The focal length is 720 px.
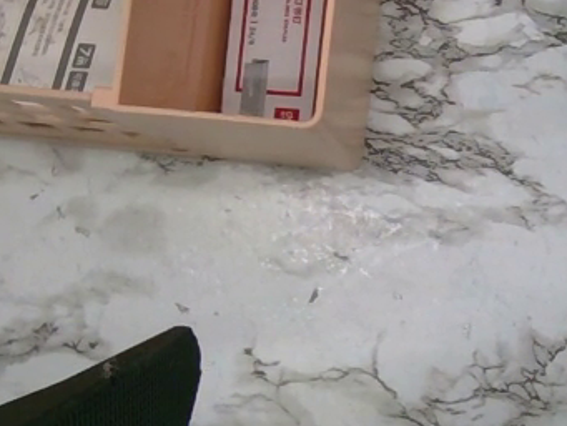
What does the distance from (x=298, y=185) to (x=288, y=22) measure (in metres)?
0.065

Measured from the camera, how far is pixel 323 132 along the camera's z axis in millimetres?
232

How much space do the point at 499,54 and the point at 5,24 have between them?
0.649 ft

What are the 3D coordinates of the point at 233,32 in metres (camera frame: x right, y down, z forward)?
(-0.018, -0.072, 0.302)

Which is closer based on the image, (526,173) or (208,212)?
(526,173)

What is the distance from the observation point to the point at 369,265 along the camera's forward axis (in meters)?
0.297

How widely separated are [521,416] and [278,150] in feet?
0.468

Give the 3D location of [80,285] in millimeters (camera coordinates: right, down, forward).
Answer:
(-82, 31, 327)

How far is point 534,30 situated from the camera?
0.289 metres

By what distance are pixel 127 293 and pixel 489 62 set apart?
0.180 metres

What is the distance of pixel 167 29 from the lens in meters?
0.260

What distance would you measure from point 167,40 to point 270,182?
7.5 cm

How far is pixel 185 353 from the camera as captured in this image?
0.146m

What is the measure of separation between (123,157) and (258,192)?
60mm

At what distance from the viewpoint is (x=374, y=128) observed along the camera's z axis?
0.991 ft

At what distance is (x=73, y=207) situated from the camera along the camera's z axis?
33.1 centimetres

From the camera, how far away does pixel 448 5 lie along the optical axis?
0.299m

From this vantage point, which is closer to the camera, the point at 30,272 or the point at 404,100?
the point at 404,100

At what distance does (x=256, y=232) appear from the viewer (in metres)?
0.310

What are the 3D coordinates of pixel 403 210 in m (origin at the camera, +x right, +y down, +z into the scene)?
(0.050, -0.001, 0.296)

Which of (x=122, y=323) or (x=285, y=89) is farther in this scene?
(x=122, y=323)
